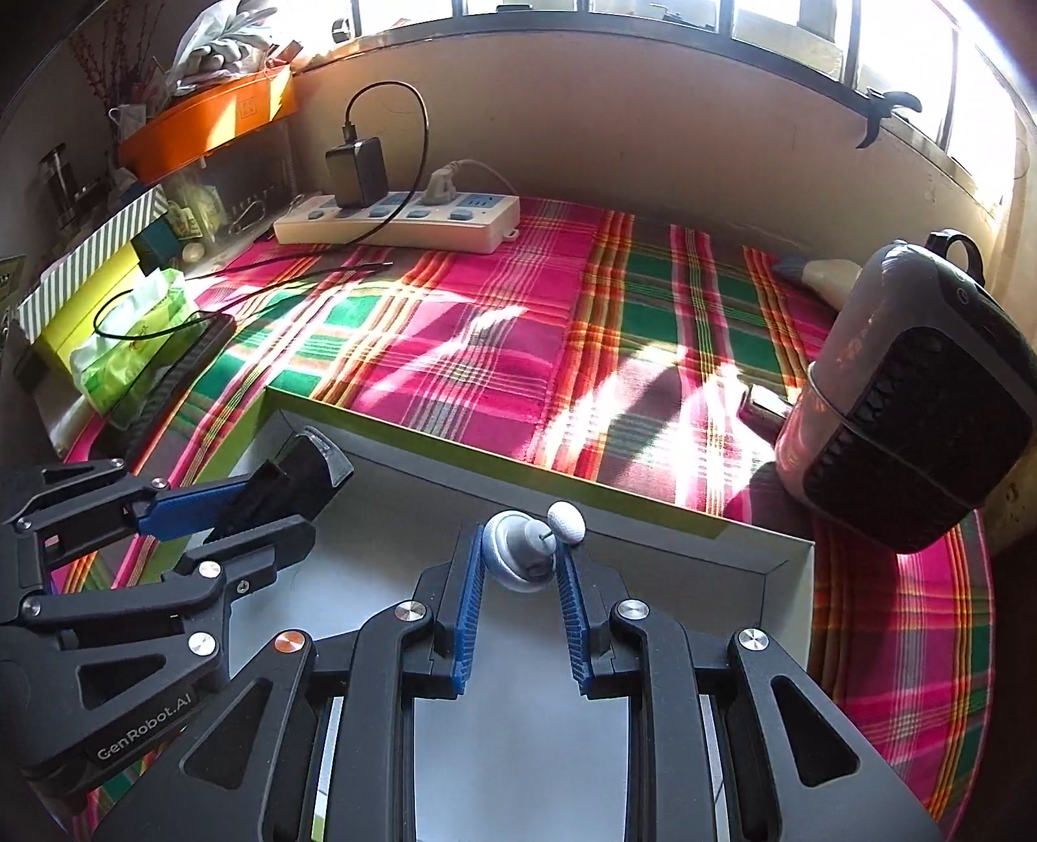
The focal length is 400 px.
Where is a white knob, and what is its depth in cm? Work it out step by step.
Location: (567, 524)
Opposite edges: (553, 503), (579, 543)
Size in the image = √((579 - 553)² + (543 - 503)²) = 48 px
Physical size ≈ 1.3 cm
Distance = focal length × physical size / size in the image = 400 × 1.3 / 48 = 10.8 cm
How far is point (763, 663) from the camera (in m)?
0.056
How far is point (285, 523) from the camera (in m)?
0.118
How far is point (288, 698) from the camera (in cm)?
5.0
